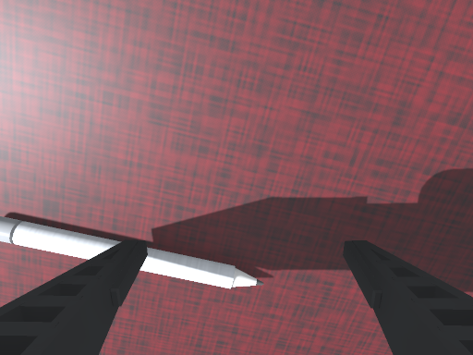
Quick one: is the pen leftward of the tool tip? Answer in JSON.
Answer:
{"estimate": true}
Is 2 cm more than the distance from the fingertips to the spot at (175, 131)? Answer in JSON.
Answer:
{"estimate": false}
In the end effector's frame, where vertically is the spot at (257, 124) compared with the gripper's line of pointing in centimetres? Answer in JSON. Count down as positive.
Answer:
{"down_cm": -3.9}
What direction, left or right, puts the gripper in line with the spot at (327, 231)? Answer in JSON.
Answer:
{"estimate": "right"}
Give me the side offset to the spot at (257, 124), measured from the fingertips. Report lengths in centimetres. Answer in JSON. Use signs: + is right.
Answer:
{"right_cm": 0.4}
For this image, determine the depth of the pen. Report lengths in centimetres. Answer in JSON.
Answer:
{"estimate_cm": 10.4}
